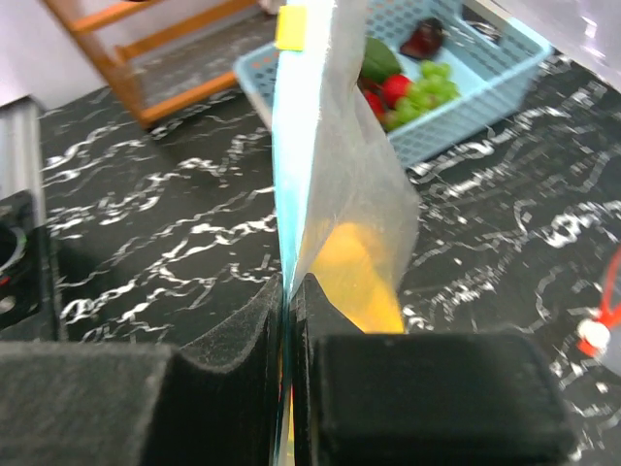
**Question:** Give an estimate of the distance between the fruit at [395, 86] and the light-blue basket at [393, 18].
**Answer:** about 159 millimeters

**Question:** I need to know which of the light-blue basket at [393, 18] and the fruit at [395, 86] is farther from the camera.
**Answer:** the light-blue basket

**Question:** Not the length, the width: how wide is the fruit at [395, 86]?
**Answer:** about 33 millimeters

